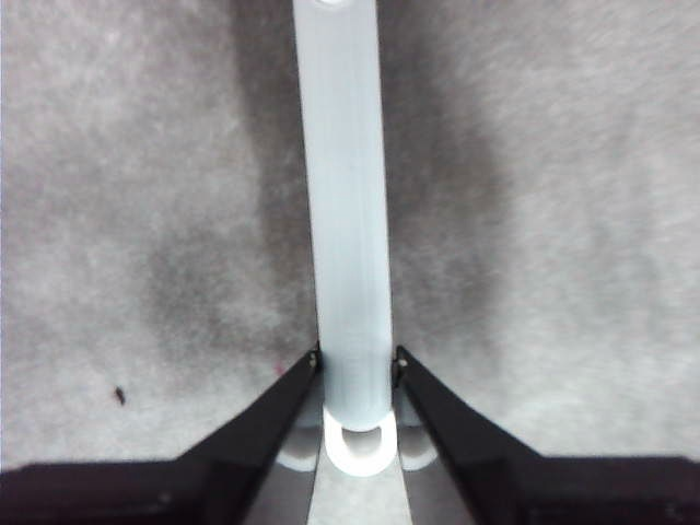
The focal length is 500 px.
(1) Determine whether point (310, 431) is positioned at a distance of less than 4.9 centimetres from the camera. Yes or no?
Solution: No.
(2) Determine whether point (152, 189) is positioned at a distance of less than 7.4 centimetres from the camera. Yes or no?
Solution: No.
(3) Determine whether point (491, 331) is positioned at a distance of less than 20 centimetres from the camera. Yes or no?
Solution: Yes.
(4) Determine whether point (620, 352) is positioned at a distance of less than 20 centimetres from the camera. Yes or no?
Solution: Yes.
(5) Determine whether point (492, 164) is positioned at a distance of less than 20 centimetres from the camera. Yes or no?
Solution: Yes.
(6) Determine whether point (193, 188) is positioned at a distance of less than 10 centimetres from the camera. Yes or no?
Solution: No.
